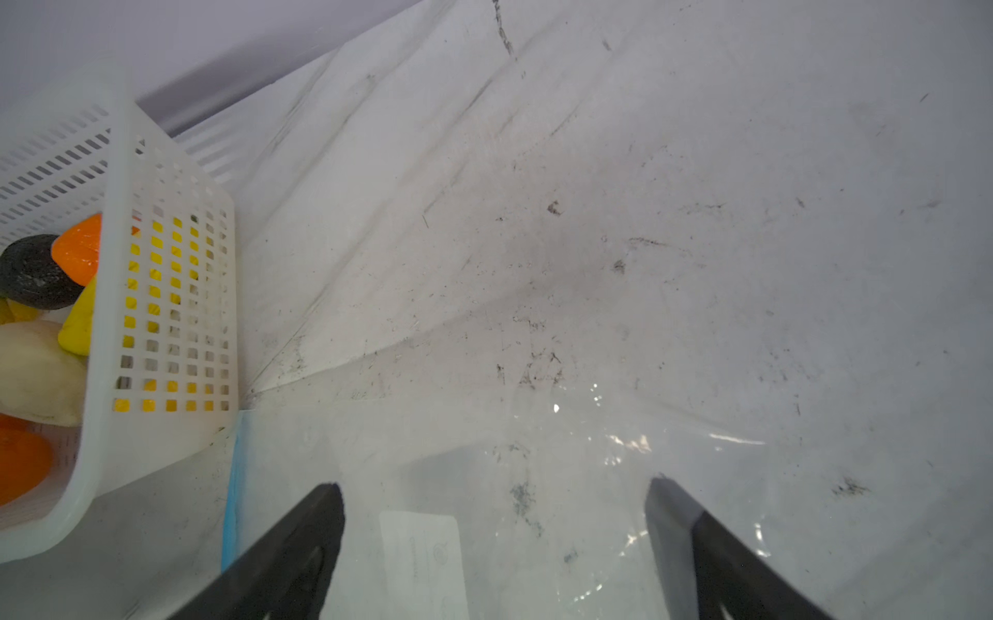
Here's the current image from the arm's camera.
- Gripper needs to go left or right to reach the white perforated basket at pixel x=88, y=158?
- Left.
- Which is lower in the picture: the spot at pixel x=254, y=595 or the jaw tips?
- The spot at pixel x=254, y=595.
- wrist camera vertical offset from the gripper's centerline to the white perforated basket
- 6.1 centimeters up.
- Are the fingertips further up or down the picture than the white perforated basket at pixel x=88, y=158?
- Down.
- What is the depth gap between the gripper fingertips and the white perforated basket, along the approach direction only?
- 21.0 centimeters.
